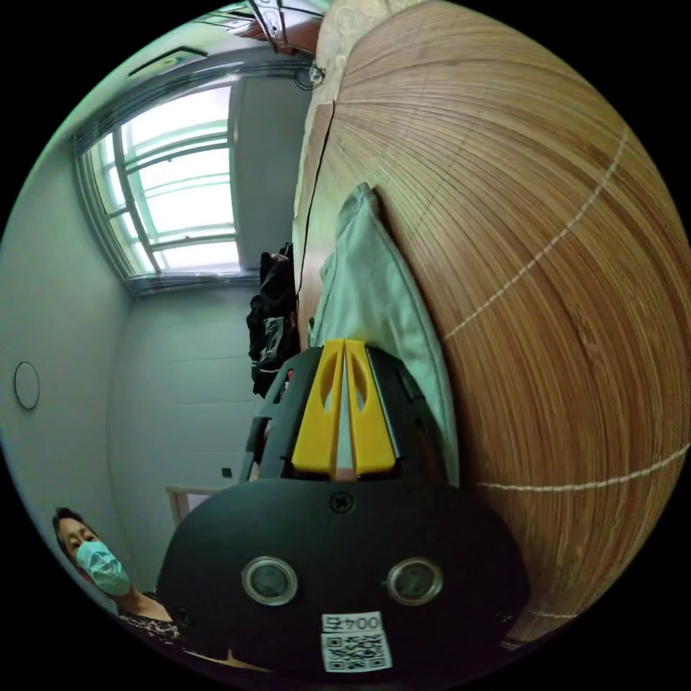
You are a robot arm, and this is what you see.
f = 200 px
point [395, 230] z distance from camera (centimeters):
16.4
closer one (point [482, 463], point [342, 175]):
point [482, 463]
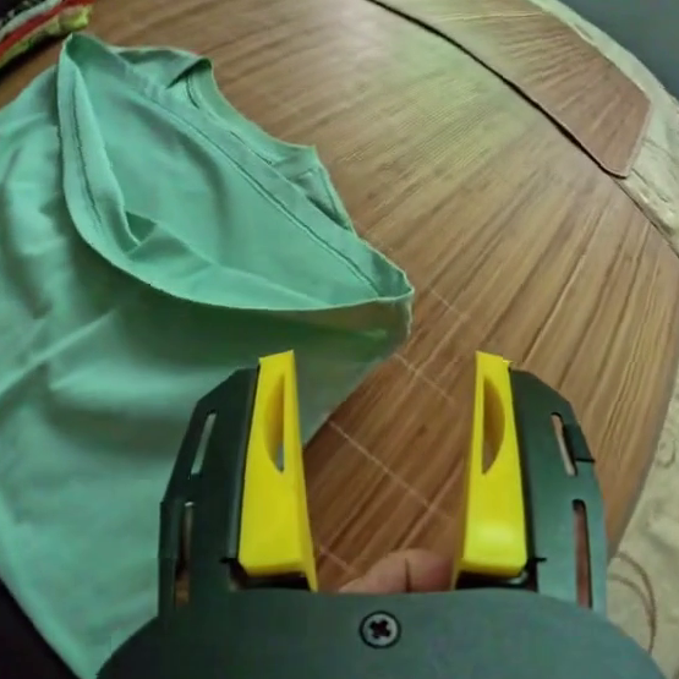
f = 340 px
point [581, 146] z distance from camera (centimeters):
39.5
closer one (point [124, 122], point [591, 164]):
point [124, 122]
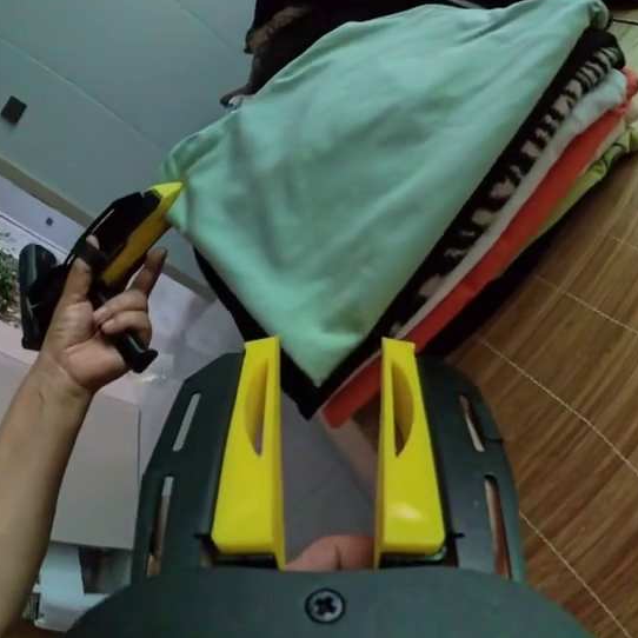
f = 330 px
point [439, 497] z distance from camera (centimeters):
6.3
closer one (point [357, 593], point [97, 99]):
point [357, 593]
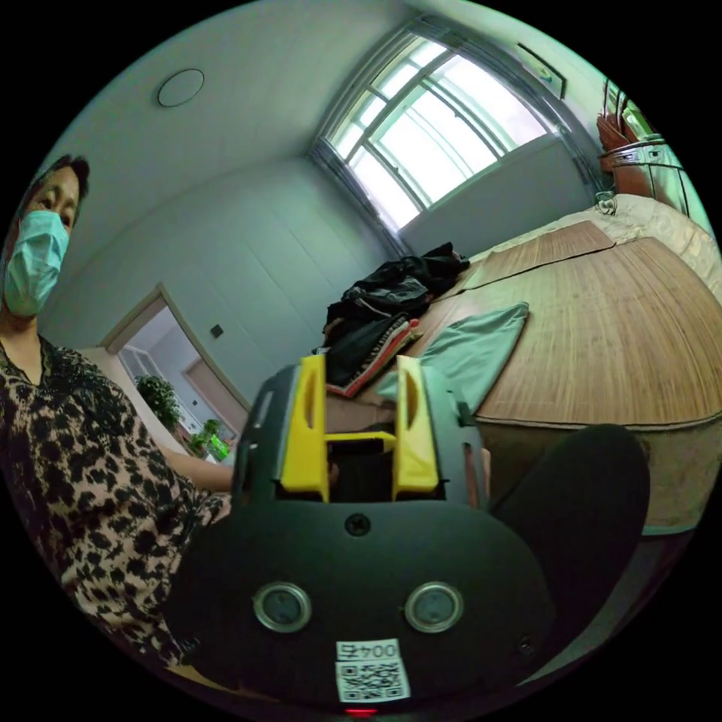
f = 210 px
point [379, 188] z distance from camera (centimeters):
247.1
closer one (point [389, 193], point [374, 374]):
point [374, 374]
